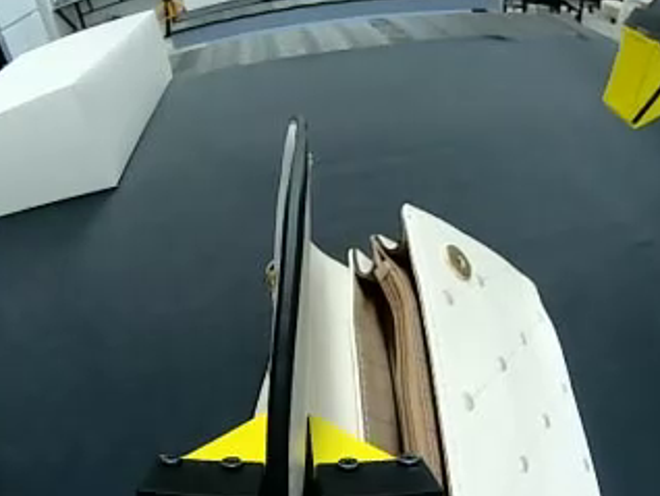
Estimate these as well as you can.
- in the picture how much farther away the surface at (328, 52) is than the surface at (106, 328)
(Unit: inches) Tell me briefly.
- 16.7 inches farther.
- depth from camera for the large white box at (50, 113)
(Unit: inches) Tell me briefly.
- Looks like 16.3 inches.
- Camera-to-surface at (650, 403) range (inches)? Answer in a sentence.
- That's 9.4 inches.
- How far into the scene is the surface at (229, 196), counting from the camera (inches)? Answer in a sentence.
- That's 17.9 inches.
- Is the surface at (1, 243) or the surface at (59, 13) the nearer one? Answer in a sentence.
- That's the surface at (1, 243).
- Report the point-to-point distance between the large white box at (50, 113) and the surface at (59, 13). (Unit: inches) Tell me briefly.
- Around 198.1 inches, point to point.
- For this image, is the surface at (23, 191) less than 41 inches away from the camera? Answer yes or no.
- yes
- Please give distance of the surface at (229, 196) from the surface at (1, 243). (Unit: inches) Tell me briefly.
- Around 12.4 inches.
